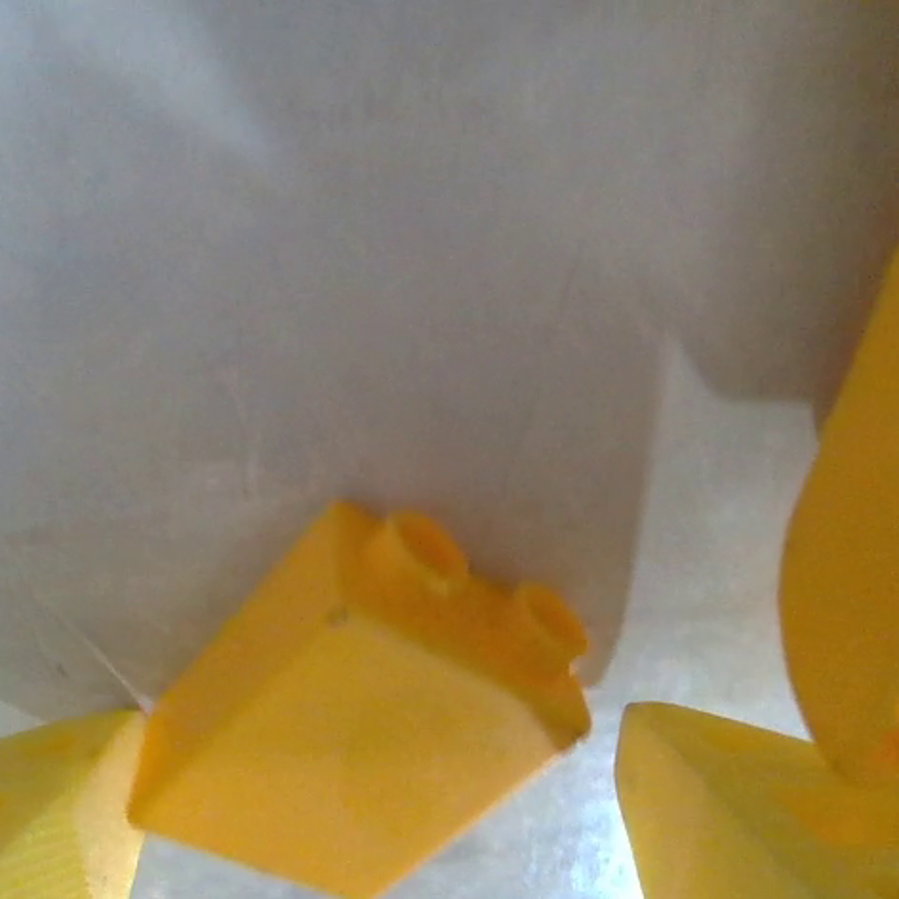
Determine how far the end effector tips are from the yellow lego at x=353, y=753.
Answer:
Something like 0.021 m.
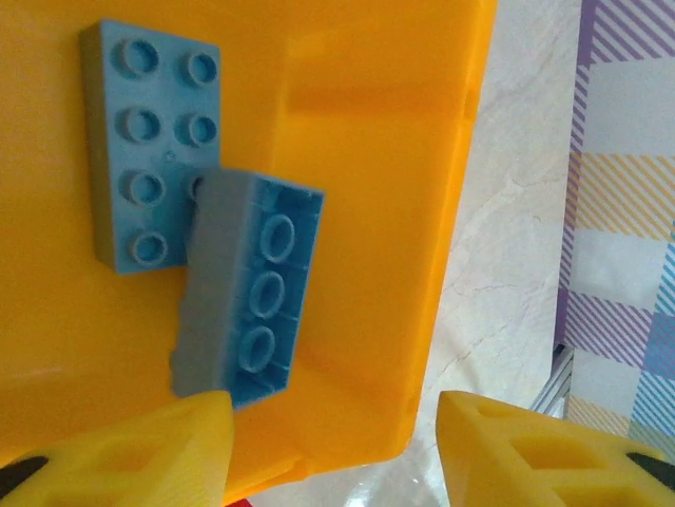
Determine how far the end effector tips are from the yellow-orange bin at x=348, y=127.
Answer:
Something like 0.089 m.
